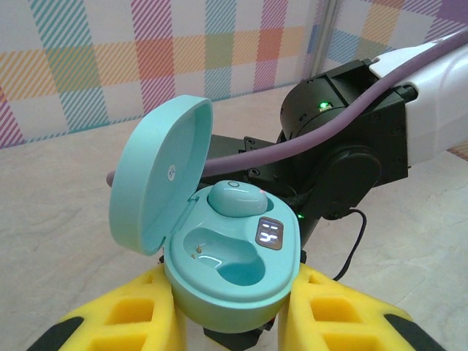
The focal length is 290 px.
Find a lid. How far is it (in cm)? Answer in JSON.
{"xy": [157, 186], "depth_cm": 8.3}
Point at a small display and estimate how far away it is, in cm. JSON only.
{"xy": [269, 235], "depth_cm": 9.2}
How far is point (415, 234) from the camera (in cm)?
47.2
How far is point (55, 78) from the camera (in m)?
0.57
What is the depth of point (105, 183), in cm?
50.5
